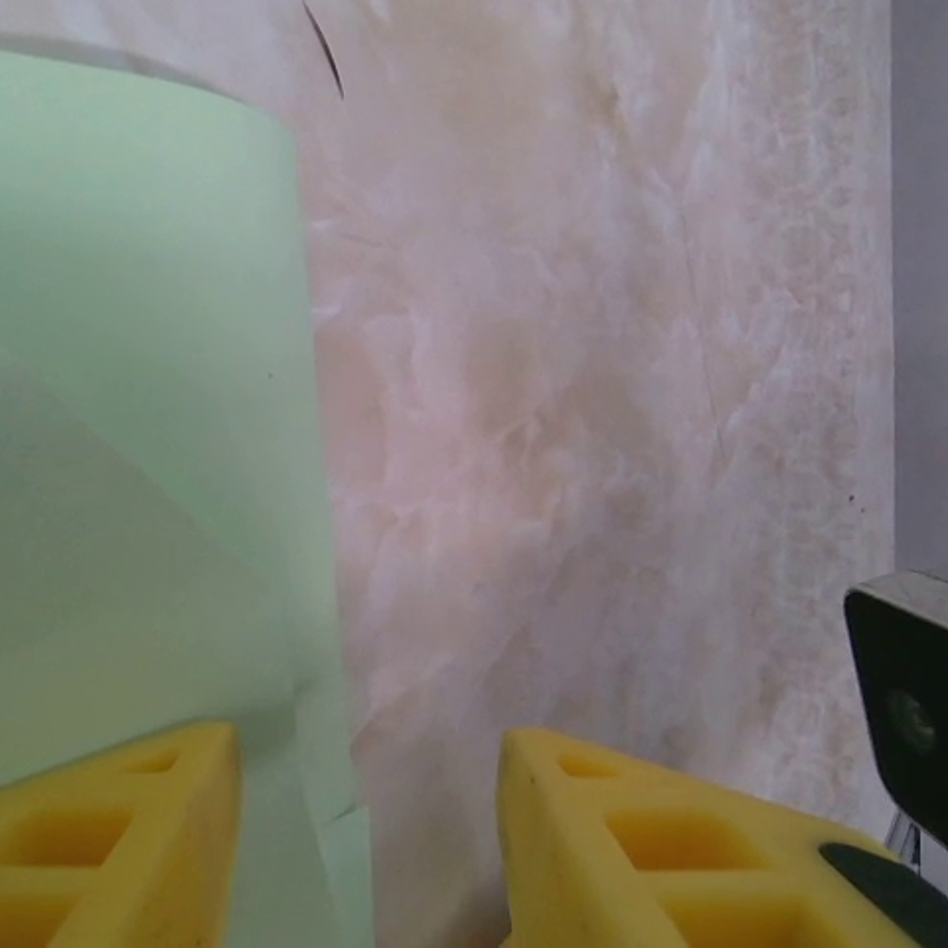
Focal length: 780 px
Depth aside, aligning with the pale green paper @ 42,455 needs a move of 3.4 cm to the left and 4.0 cm up.
